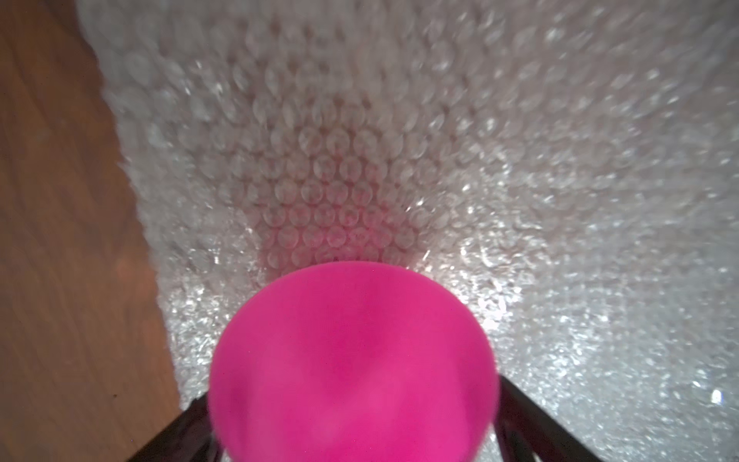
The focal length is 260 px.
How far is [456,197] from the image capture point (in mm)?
110

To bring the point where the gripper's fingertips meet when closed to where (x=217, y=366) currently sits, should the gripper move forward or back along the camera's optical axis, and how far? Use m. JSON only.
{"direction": "back", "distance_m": 0.020}

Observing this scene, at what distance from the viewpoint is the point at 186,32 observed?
0.273 feet

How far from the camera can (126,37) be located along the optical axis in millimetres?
83

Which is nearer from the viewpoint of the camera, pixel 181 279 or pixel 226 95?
pixel 226 95

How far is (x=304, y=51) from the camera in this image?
0.087 metres

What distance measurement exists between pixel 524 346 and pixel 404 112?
0.456 ft

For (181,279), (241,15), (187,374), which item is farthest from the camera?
(187,374)

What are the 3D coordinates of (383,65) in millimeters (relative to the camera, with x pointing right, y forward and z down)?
(7, 90, -56)

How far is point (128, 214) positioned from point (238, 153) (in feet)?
0.173

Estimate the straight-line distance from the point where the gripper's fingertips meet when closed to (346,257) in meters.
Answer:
0.049

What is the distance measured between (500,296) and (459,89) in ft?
0.313

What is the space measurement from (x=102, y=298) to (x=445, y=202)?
161 millimetres

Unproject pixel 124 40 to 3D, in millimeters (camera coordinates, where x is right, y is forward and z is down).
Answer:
(-77, 84, -59)

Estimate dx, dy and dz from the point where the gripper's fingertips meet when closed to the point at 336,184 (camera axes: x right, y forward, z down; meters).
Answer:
(-0.011, 0.010, -0.070)

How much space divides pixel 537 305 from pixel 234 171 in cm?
15.8

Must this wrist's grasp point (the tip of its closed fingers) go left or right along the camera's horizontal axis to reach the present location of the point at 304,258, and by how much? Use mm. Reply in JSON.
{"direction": "left", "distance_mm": 28}

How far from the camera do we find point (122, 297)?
0.120 m

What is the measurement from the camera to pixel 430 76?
0.091m

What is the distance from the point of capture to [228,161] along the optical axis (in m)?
0.100

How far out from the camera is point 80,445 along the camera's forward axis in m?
0.156

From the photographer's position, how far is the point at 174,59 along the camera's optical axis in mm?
86

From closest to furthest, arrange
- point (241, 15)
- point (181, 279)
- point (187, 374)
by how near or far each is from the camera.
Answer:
point (241, 15)
point (181, 279)
point (187, 374)

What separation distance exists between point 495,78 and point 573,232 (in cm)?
7.8

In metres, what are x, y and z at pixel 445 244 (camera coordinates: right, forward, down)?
(0.038, 0.120, 0.004)

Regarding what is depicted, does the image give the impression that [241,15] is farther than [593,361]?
No
